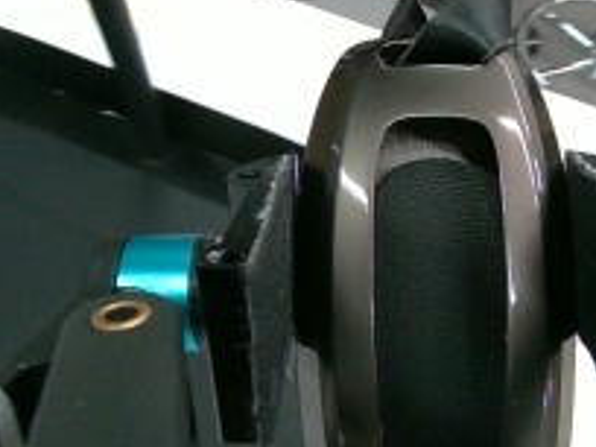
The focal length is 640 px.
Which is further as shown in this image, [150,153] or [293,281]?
[150,153]

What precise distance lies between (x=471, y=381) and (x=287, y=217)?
0.122ft

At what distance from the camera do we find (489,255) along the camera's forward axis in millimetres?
91

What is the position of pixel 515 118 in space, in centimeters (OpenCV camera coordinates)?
(3.4, -1.6, 9.5)

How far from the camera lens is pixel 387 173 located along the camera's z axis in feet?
0.31

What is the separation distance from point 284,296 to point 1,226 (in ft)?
0.65

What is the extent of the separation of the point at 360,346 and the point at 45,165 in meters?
0.22

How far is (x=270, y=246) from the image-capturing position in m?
0.09

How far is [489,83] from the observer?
0.10 meters

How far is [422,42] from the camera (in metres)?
0.10

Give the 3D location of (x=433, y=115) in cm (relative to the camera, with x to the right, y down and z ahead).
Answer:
(2.1, -1.6, 9.5)

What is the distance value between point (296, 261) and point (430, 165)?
0.087ft

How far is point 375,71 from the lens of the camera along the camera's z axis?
0.10 metres

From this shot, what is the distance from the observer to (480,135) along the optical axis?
0.10 metres

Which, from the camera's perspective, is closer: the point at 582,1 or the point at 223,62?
the point at 223,62

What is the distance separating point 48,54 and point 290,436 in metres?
0.18

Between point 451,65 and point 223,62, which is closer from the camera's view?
point 451,65

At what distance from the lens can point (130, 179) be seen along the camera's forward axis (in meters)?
0.27

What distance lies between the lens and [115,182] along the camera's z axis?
10.58 inches

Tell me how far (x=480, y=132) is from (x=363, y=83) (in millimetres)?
20

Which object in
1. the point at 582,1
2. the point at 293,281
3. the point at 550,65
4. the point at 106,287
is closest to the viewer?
the point at 106,287

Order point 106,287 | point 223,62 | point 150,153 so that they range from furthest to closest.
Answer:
point 223,62 → point 150,153 → point 106,287

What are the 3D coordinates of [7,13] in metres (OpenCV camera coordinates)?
(-0.137, -0.100, 0.325)
